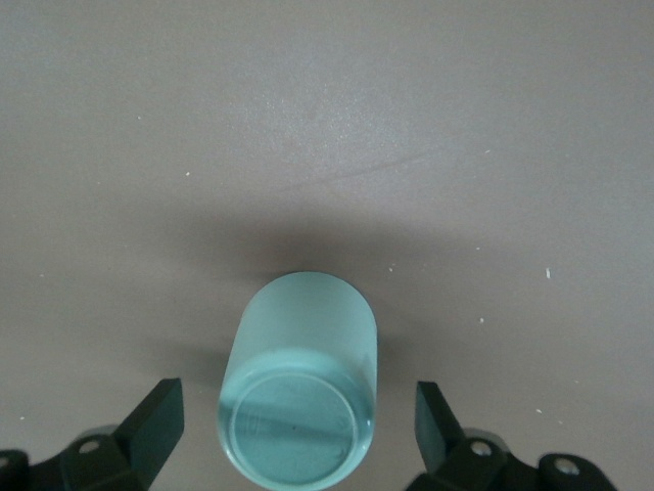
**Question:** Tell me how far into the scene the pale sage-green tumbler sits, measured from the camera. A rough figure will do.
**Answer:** 13 centimeters.

